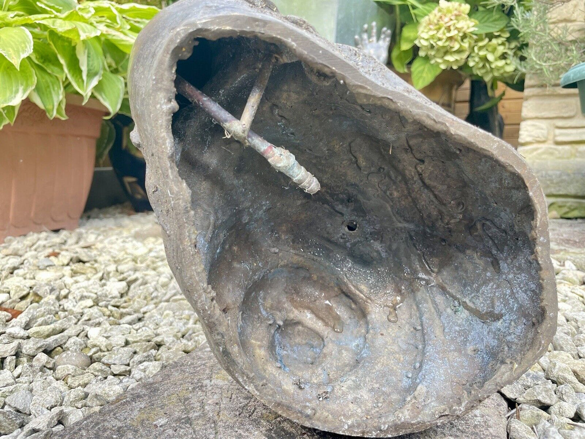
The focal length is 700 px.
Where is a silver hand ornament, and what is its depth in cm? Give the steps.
Position in the image: (374, 43)
Edge pixels: (361, 28), (387, 61)
Size in the image = sqrt((387 - 361)**2 + (61 - 28)**2) = 42 px
Physical size ~ 9.0 cm
Distance = focal length * physical size / size in the image = 700 * 9.0 / 42 = 150.0 cm
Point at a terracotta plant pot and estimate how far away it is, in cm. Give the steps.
Position in the image: (440, 88)
Edge pixels: (390, 69), (456, 92)
Size in the image = sqrt((456 - 390)**2 + (92 - 69)**2) = 70 px
Physical size ~ 16.5 cm
Distance = focal length * physical size / size in the image = 700 * 16.5 / 70 = 165.0 cm
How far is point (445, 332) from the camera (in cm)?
79.2
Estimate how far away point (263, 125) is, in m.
0.781
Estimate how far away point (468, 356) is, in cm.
77.4
